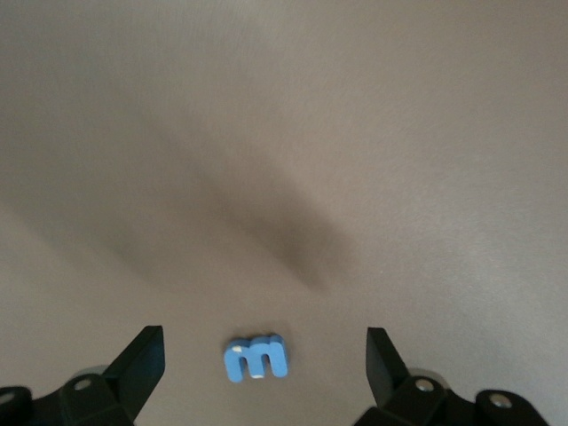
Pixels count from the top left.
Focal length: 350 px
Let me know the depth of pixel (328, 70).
Pixel (328, 70) appears at a camera distance of 17.2 cm.
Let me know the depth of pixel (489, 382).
Pixel (489, 382) appears at a camera distance of 20.5 cm.
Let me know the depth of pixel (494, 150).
Pixel (494, 150) appears at a camera distance of 17.6 cm.
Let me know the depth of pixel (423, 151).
Pixel (423, 151) appears at a camera distance of 17.8 cm.
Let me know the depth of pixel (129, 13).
Pixel (129, 13) appears at a camera distance of 17.1 cm.
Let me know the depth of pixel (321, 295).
Pixel (321, 295) appears at a camera distance of 19.9 cm.
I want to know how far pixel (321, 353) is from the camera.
In this image, the depth of pixel (321, 353) is roughly 20.7 cm.
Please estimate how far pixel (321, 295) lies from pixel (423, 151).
As the crow flies, pixel (321, 295) to pixel (423, 151) is 9.6 cm.
